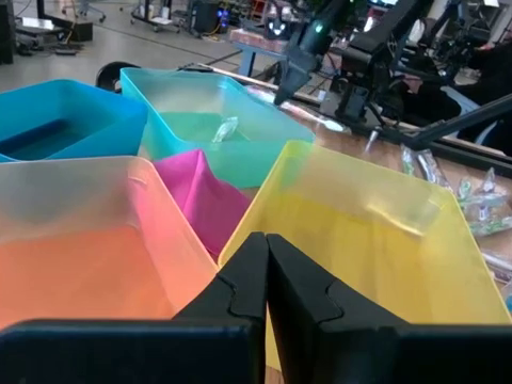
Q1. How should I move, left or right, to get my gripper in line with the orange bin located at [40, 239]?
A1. left

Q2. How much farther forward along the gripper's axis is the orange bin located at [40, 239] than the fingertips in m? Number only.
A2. 0.184

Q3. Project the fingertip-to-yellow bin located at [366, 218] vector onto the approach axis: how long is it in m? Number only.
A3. 0.332

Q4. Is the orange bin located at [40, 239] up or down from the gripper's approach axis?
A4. down

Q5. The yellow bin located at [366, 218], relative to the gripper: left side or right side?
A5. right

